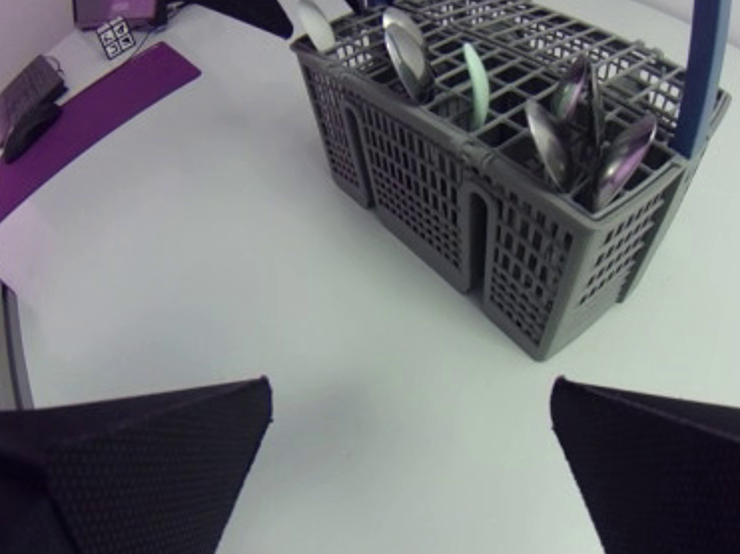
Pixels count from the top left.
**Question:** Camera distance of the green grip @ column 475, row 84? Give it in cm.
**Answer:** ~15.4 cm.

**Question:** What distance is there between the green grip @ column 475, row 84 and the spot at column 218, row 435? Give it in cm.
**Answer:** ~14.2 cm.

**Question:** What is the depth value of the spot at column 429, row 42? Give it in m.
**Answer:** ~0.229 m.

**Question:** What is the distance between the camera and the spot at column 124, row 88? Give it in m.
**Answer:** ~0.557 m.

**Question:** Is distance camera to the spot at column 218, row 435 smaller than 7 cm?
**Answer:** Nope.

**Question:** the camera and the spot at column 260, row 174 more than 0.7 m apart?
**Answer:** Nope.

